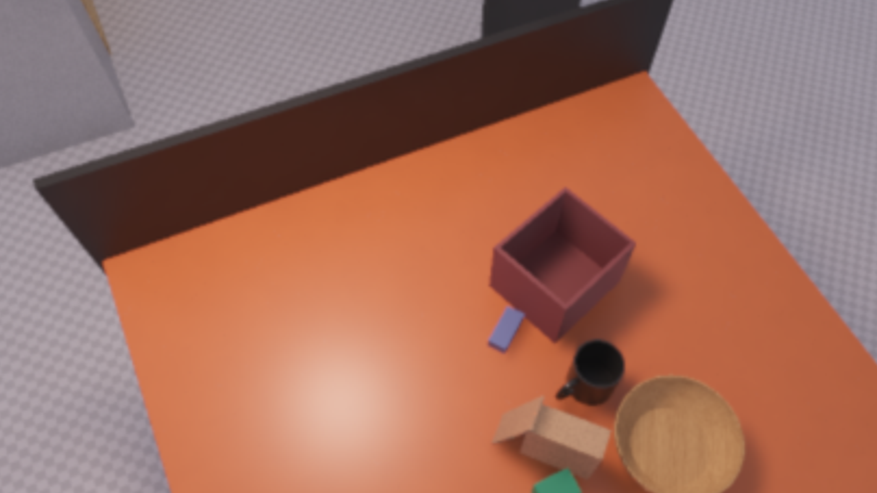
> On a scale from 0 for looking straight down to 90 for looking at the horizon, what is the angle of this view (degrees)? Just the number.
32
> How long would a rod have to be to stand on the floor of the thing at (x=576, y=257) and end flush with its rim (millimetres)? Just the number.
118
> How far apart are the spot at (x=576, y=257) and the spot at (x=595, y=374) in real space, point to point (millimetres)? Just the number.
219
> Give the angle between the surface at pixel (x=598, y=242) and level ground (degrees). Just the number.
90
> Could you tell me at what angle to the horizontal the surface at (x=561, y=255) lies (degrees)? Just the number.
1
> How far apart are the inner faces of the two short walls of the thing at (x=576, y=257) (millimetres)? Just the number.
157
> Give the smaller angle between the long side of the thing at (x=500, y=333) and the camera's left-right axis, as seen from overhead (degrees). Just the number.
61
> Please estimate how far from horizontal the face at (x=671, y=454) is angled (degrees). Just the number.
0
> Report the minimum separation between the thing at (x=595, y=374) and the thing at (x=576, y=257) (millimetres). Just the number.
46
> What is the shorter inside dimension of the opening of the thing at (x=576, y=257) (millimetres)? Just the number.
138
